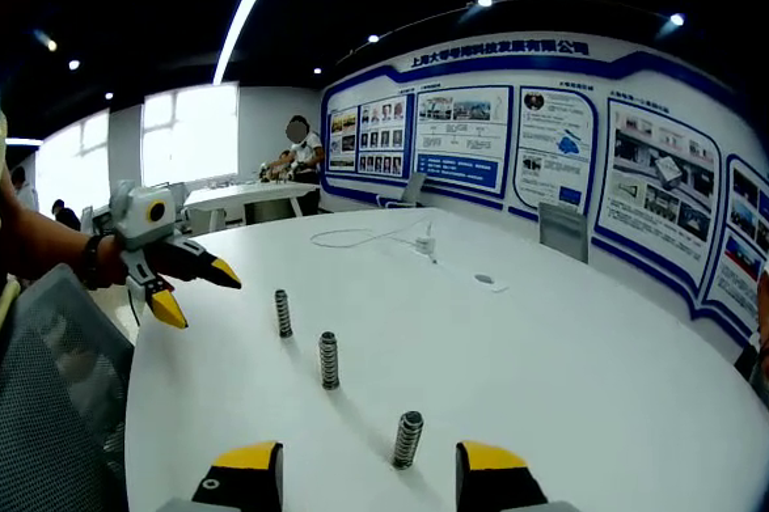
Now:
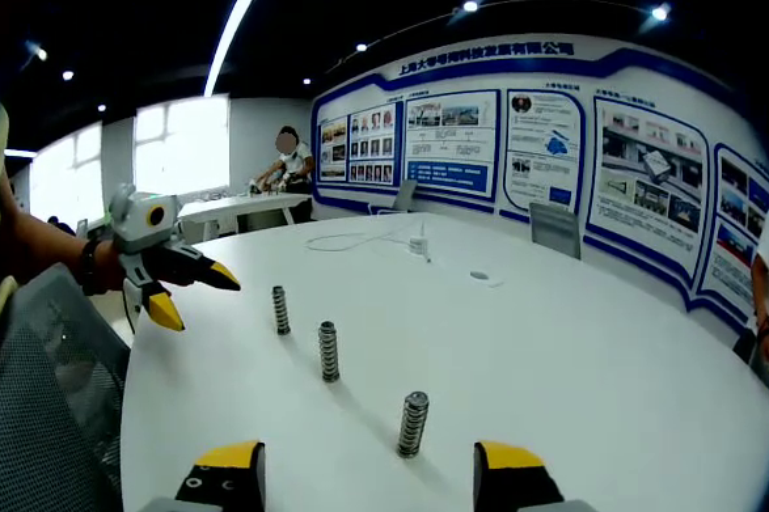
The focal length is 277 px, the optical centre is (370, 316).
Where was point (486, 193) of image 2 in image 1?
[496, 189]
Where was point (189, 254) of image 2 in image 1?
[191, 250]
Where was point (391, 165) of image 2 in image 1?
[400, 157]
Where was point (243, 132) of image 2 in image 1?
[252, 121]
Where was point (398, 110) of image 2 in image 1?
[410, 102]
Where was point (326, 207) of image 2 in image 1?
[335, 197]
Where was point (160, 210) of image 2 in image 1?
[161, 206]
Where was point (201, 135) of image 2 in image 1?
[209, 122]
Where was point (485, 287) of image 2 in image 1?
[489, 292]
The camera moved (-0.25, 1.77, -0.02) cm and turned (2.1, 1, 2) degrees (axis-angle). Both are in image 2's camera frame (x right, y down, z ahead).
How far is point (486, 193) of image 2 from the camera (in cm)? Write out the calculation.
Same point in image 1: (496, 189)
Lens distortion: too large to triangulate
Estimated depth ≈ 208.2 cm
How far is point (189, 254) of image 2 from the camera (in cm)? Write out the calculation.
Same point in image 1: (191, 250)
Lens distortion: too large to triangulate
Estimated depth ≈ 28.0 cm
